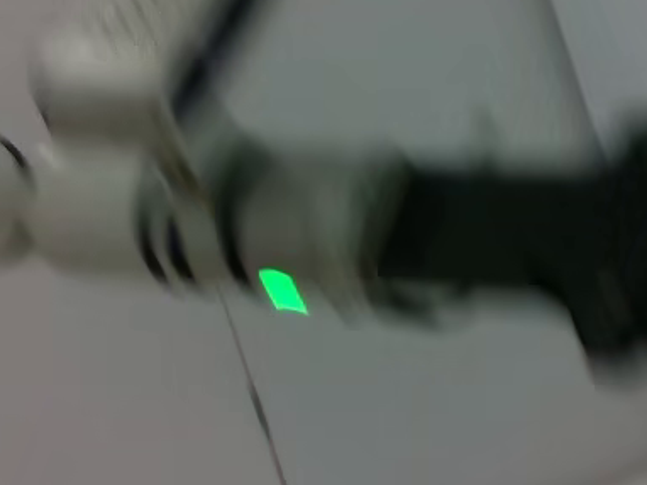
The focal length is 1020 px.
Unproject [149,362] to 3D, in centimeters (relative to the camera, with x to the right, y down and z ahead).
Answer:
(-15.4, 10.7, 92.8)

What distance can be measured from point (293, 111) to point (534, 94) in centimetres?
24.9

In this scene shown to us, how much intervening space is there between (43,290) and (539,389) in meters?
0.476

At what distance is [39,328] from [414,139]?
0.387m

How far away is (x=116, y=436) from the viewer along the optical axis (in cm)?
91.7

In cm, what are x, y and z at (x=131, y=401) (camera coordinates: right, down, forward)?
(-16.9, 14.0, 92.2)

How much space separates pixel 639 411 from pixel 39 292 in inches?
23.23

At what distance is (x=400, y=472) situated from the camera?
3.170ft

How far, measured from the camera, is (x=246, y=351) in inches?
37.24

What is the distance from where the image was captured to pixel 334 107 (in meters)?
0.985

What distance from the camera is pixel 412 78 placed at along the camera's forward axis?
1004 mm

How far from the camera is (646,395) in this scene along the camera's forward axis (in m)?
1.027

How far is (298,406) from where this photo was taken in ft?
3.125

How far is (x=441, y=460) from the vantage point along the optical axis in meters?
0.975

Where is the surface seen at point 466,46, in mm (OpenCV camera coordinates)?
(143, -195, 1018)

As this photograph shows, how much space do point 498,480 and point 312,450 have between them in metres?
0.187

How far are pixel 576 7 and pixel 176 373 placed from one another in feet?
1.686

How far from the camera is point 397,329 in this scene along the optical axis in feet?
3.213
